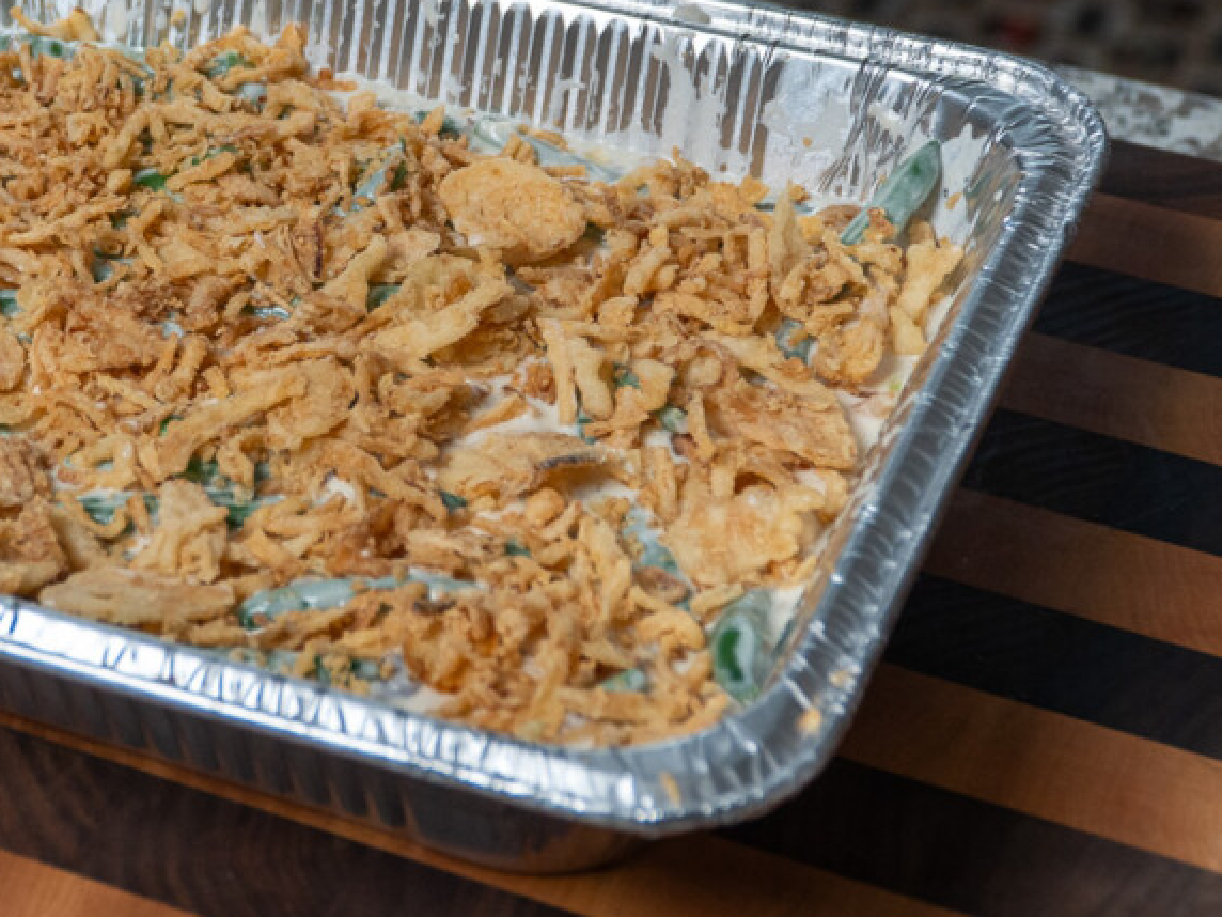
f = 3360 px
Input: how far away is the green bean at column 334, row 593 from the camera in this shot
Output: 629 mm
